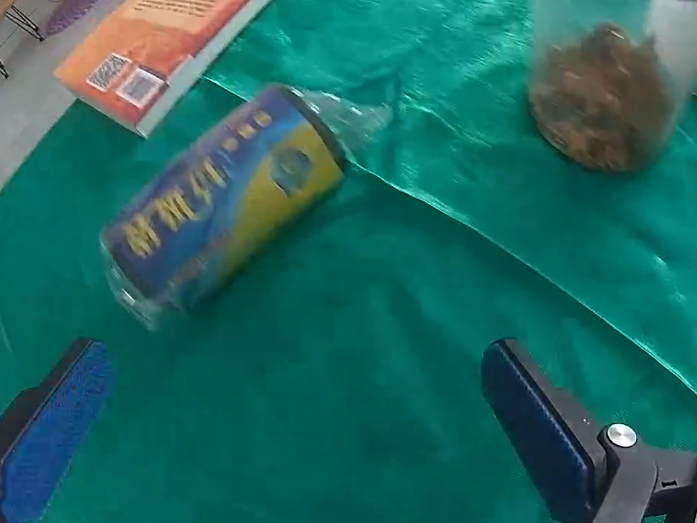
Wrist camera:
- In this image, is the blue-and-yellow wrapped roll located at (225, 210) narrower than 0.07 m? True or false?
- True.
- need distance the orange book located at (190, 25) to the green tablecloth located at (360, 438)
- Around 0.292 m.
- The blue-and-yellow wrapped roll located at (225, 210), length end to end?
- Around 0.131 m.
